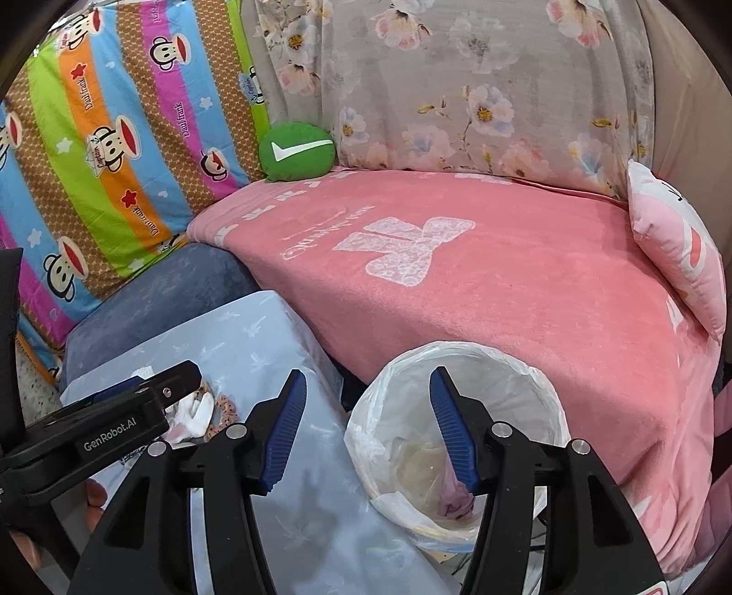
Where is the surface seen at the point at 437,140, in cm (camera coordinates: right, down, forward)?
(24.1, -58.0, 84.1)

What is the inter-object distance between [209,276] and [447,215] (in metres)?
0.679

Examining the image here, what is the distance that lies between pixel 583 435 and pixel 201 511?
505 mm

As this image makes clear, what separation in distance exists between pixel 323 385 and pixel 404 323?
150mm

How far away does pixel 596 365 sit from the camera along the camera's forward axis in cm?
26.6

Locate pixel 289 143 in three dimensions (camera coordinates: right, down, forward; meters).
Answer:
(-0.347, -0.734, 1.075)

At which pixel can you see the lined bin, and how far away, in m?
(462, 366), 0.374 m

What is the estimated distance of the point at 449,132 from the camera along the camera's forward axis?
2.598 ft

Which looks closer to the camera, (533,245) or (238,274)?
(533,245)

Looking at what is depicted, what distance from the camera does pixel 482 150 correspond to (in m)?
0.771

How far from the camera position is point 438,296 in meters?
0.411

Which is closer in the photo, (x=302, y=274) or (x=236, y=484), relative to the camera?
(x=236, y=484)

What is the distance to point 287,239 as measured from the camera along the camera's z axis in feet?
2.075

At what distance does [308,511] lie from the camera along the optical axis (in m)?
0.234

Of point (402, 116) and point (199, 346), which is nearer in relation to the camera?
point (199, 346)

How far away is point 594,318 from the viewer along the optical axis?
0.317 m

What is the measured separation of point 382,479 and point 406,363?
15.2cm

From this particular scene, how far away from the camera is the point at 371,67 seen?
74.0 cm
